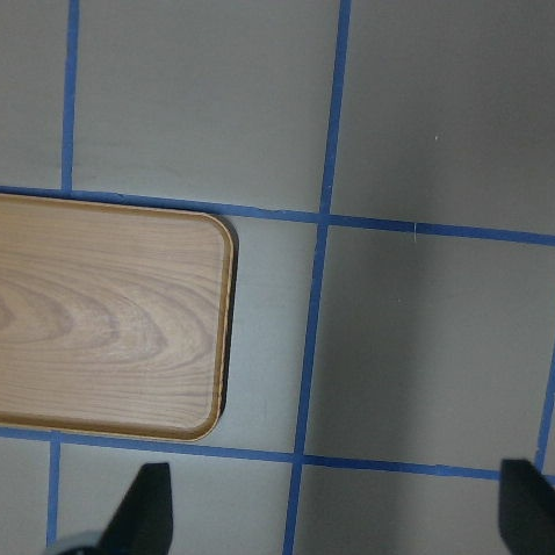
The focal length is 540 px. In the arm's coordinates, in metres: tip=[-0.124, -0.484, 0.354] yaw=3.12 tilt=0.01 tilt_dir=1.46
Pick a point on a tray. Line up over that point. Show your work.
Tray: at (76, 316)
Spot straight below the gripper: (303, 295)
Offset right in the image ≈ -0.219 m
Offset up in the image ≈ -0.018 m
Image right, in the arm's axes = (cos(yaw), sin(yaw)) = (cos(3.12), sin(3.12)) = (-1.000, 0.022)
Image up, in the arm's axes = (-sin(yaw), cos(yaw)) = (-0.022, -1.000)
Move = offset right · image right + offset up · image up = -0.219 · (-1.000, 0.022) + (-0.018) · (-0.022, -1.000) = (0.219, 0.013) m
Target = tip + move = (-0.124, -0.484) + (0.219, 0.013) = (0.095, -0.471) m
Length of the move = √(0.219² + 0.013²) = 0.219 m
Lined up before moving (within 0.02 m)? 0.219 ≥ 0.02, so no
